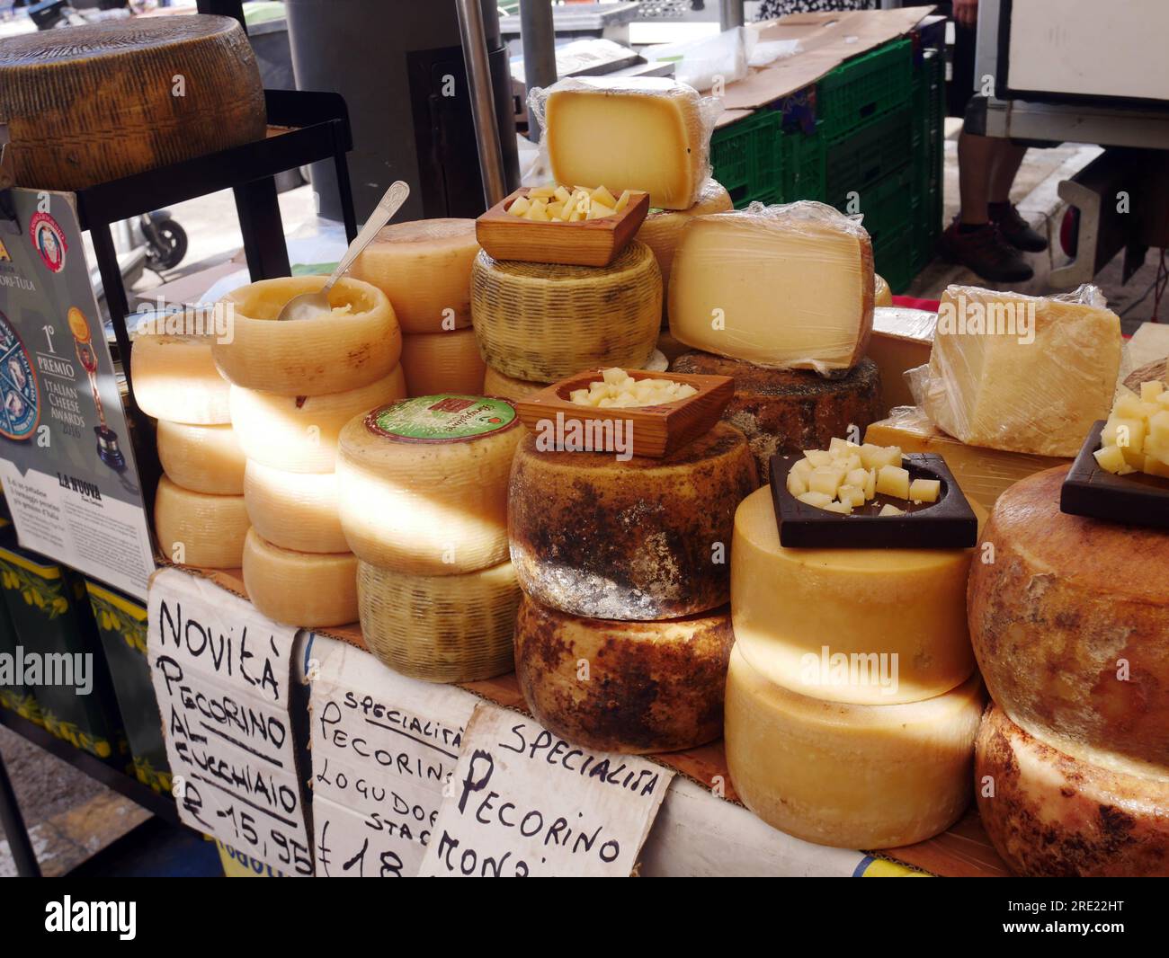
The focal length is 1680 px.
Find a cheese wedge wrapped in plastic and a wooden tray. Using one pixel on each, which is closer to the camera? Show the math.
Cheese wedge wrapped in plastic: at (776, 287), depth ≈ 155.2 cm
Wooden tray: at (642, 419), depth ≈ 134.6 cm
Compare the depths: 134.6 < 155.2
Answer: wooden tray
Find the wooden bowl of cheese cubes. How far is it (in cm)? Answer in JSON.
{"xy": [626, 410], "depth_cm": 135.7}
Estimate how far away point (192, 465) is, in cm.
174.8
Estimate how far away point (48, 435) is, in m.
1.872
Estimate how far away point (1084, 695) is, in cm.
117.1
